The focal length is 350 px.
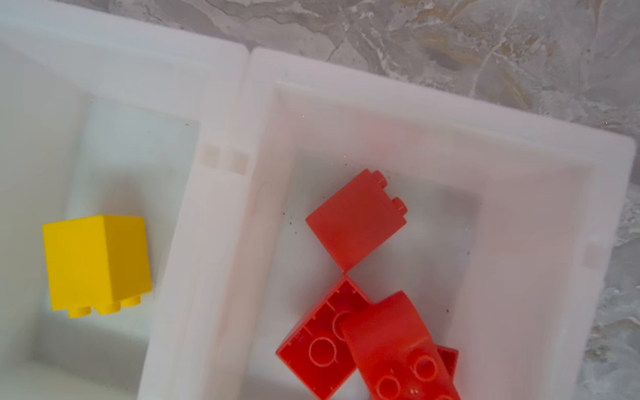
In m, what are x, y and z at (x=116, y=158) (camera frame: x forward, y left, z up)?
(0.192, 0.114, 0.021)

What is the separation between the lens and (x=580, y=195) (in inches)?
4.40

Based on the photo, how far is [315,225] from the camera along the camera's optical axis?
0.169m

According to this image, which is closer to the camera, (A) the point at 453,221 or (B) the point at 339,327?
(B) the point at 339,327

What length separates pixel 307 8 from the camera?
0.201 m

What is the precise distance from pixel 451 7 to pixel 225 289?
181 millimetres

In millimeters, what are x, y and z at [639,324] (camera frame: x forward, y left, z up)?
(179, -162, -60)

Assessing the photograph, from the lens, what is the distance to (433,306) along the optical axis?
7.09 inches

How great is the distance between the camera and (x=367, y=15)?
20.0cm

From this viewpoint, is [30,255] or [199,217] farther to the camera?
[30,255]

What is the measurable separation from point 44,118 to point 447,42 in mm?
208

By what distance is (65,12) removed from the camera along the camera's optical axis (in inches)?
4.67

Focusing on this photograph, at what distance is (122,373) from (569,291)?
0.210 m

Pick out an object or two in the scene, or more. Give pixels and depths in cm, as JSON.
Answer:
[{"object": "rounded red brick", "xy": [397, 357], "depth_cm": 13.7}, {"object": "yellow brick", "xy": [97, 261], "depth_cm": 15.3}]

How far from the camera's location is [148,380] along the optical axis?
4.15 inches

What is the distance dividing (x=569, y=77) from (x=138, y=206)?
23.8 centimetres

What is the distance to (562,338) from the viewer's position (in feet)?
0.345

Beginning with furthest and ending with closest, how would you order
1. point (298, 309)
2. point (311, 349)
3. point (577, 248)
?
point (298, 309), point (311, 349), point (577, 248)
